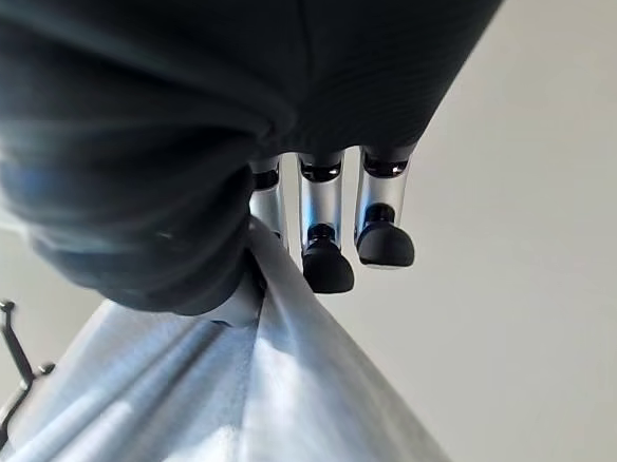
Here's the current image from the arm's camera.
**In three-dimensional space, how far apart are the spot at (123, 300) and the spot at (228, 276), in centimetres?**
2.6

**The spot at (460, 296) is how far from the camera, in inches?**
20.3

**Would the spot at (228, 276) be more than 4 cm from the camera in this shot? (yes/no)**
yes

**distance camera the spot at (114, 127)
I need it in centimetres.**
5.0

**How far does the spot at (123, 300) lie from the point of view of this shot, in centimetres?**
7.8

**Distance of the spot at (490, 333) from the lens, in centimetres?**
49.8

